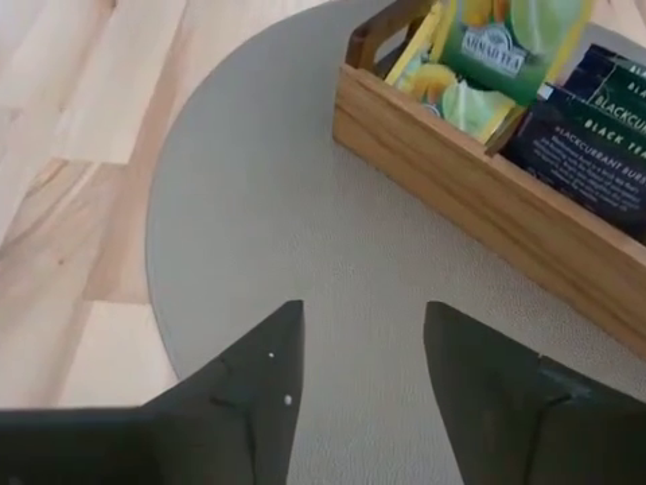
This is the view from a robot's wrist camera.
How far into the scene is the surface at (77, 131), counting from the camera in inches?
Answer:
9.7 inches
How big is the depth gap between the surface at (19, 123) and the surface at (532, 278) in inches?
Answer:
1.4 inches
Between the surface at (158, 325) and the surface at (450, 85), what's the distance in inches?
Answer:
7.1 inches
